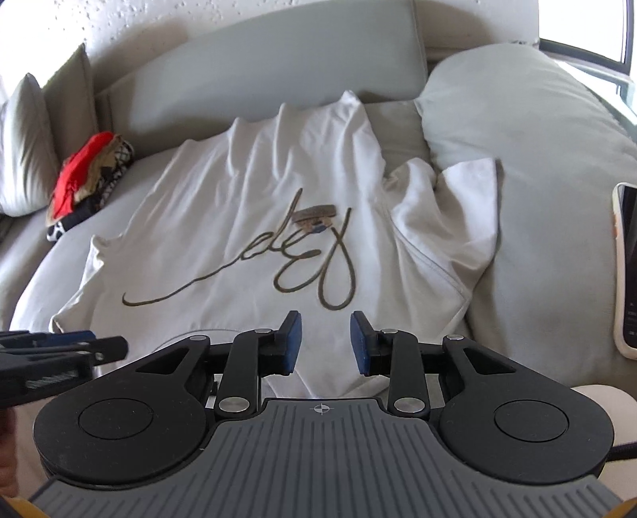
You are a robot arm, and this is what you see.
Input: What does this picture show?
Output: A black two-fingered gripper faces a light grey sofa with a white garment spread out on it, a looped brown cord lying on top, and folded cloth and cushions nearby.
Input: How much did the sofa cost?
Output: Can't tell from the photo.
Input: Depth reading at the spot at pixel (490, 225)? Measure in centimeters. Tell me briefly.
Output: Around 22.0 cm.
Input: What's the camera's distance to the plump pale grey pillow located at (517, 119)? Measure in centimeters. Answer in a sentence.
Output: The plump pale grey pillow located at (517, 119) sits about 24.5 cm away.
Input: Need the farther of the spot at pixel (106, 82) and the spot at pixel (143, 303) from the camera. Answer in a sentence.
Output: My answer is the spot at pixel (106, 82).
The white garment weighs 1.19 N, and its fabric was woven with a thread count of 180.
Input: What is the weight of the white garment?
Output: 1.19 N
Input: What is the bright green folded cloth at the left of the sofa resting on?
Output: The folded cloth there is red, tan and black rather than green, and it rests on the sofa seat.
